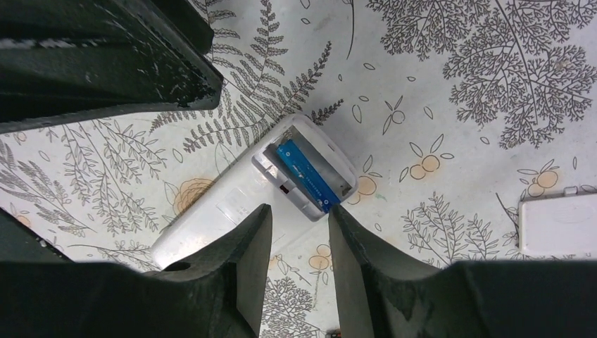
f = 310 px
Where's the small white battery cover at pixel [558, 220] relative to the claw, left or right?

right

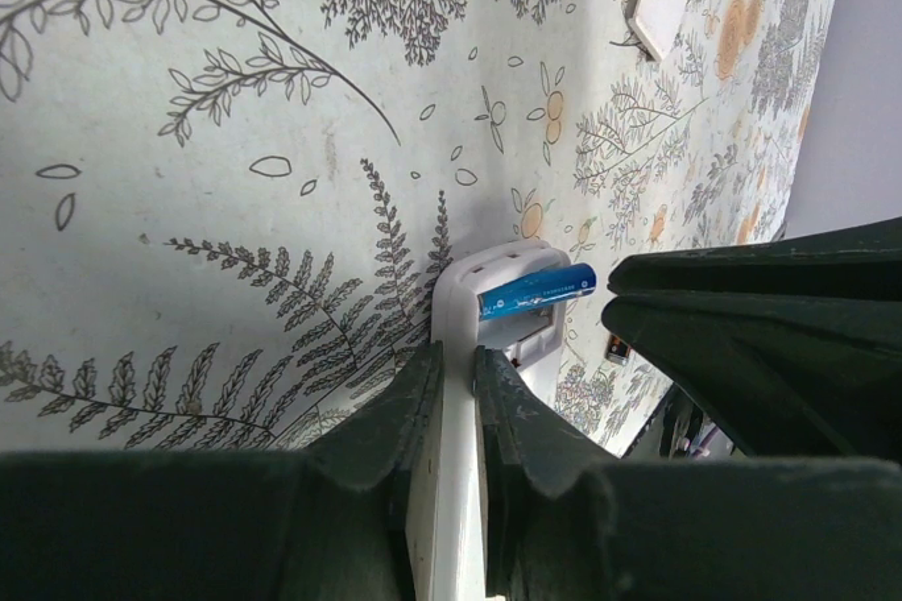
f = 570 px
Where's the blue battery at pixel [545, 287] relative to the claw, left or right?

right

